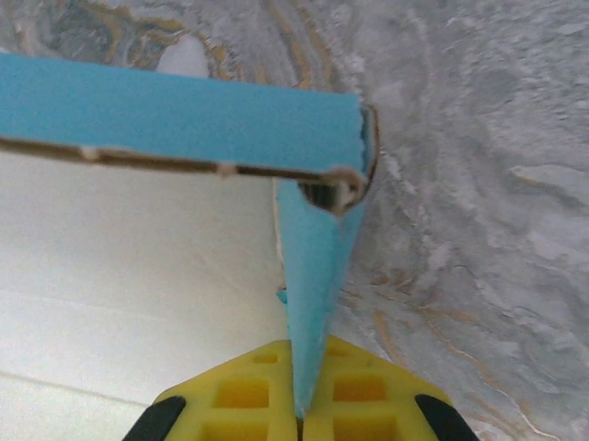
sideways alignment to the paper box at (167, 199): left: 4.7 cm
fingertip plane to the paper box at (167, 199): 5.0 cm
